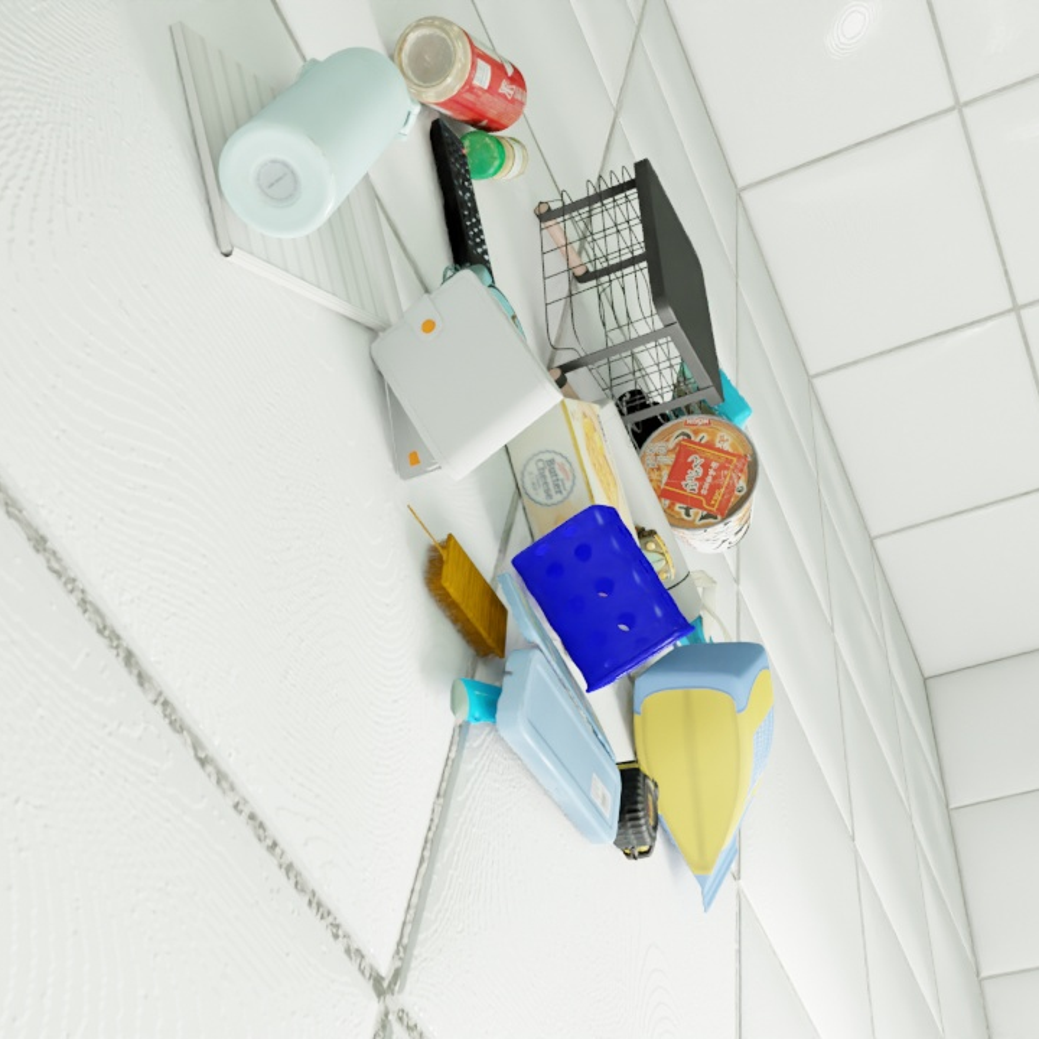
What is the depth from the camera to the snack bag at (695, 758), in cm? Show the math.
Edges: (707, 642), (707, 907)
True size parallel to the image plane ≈ 23.6 cm
Size in pixels = 907 - 642 = 265 px
Focal length ≈ 1320 px
Distance = focal length × true size / size in pixels = 1320 × 23.6 / 265 = 117.6 cm
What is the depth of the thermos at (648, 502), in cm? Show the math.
Edges: (597, 407), (694, 618)
True size parallel to the image plane ≈ 21.5 cm
Size in pixels = √((694 - 597)² + (618 - 407)²) = 232 px
Distance = focal length × true size / size in pixels = 1320 × 21.5 / 232 = 122.3 cm
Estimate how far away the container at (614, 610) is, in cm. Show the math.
Edges: (558, 525), (646, 662)
True size parallel to the image plane ≈ 12.1 cm
Size in pixels = √((646 - 558)² + (662 - 525)²) = 163 px
Distance = focal length × true size / size in pixels = 1320 × 12.1 / 163 = 98.0 cm
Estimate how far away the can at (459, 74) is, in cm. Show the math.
Edges: (399, 36), (518, 119)
True size parallel to the image plane ≈ 12.4 cm
Size in pixels = √((518 - 399)² + (119 - 36)²) = 145 px
Distance = focal length × true size / size in pixels = 1320 × 12.4 / 145 = 112.9 cm
